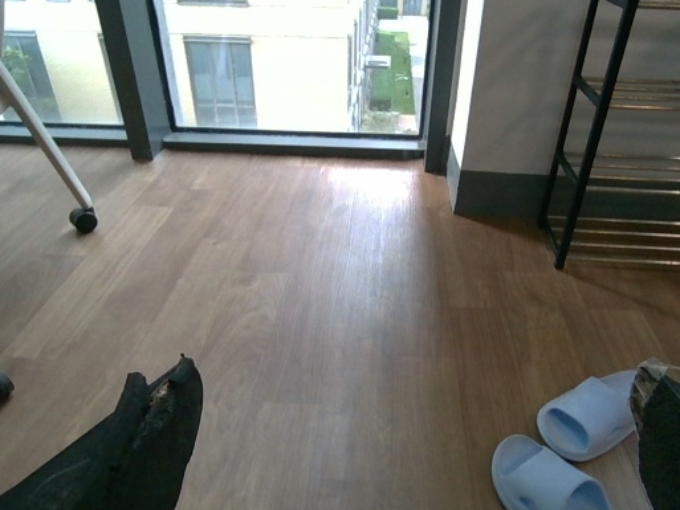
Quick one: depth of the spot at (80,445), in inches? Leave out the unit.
3.0
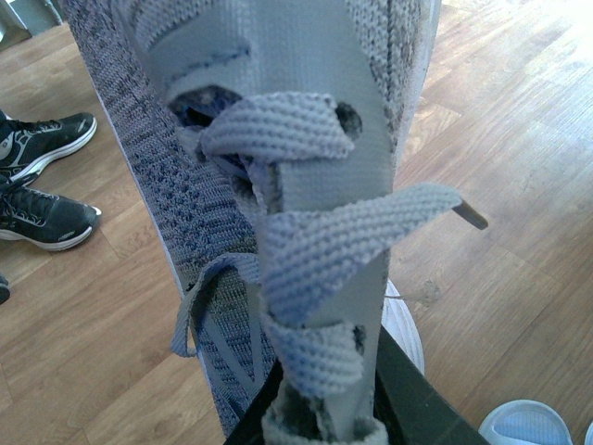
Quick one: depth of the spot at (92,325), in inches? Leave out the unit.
25.3
